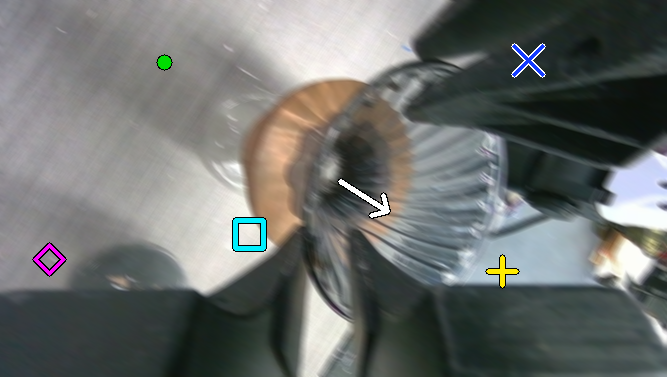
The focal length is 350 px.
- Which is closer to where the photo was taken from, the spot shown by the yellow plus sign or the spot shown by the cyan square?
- the spot shown by the cyan square
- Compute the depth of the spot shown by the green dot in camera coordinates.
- ~10.3 inches
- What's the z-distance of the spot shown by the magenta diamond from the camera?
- ~10.2 inches
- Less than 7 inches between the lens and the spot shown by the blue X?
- yes
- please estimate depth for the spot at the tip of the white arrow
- ~7.1 inches
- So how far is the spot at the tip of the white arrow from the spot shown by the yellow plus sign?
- ~17.5 inches
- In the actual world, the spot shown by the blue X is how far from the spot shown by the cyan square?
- ~11.1 inches
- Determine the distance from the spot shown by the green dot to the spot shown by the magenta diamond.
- ~6.7 inches
